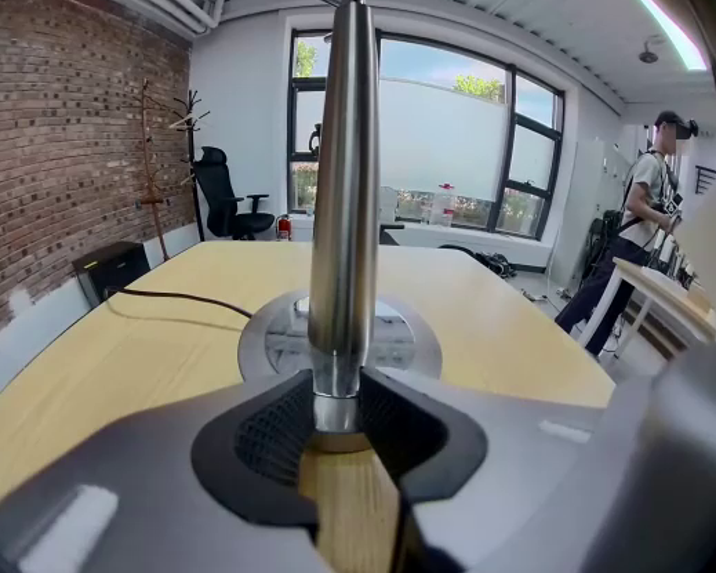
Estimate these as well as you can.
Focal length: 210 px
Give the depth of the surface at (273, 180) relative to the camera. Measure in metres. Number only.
1.93
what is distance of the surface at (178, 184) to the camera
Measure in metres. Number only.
1.64
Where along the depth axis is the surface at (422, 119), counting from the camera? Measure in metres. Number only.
1.92
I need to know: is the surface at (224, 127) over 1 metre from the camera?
Yes
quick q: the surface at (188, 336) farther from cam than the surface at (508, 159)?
No
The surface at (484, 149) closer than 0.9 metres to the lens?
No
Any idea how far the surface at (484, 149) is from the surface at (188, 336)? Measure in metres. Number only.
3.11
